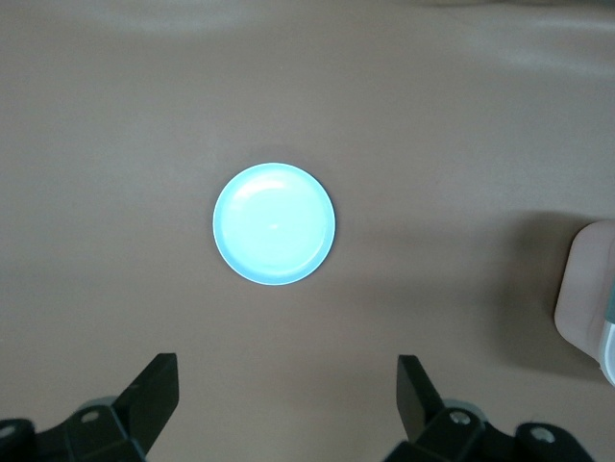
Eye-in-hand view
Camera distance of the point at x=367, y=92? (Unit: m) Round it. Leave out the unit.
0.56
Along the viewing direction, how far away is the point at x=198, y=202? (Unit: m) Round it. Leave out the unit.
0.58
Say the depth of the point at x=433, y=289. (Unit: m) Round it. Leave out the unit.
0.59
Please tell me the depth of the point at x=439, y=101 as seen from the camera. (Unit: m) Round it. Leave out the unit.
0.56
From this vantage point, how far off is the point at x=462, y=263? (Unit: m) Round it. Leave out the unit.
0.59
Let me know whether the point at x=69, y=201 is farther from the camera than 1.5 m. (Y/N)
N
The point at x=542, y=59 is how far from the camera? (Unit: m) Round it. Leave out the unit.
0.55
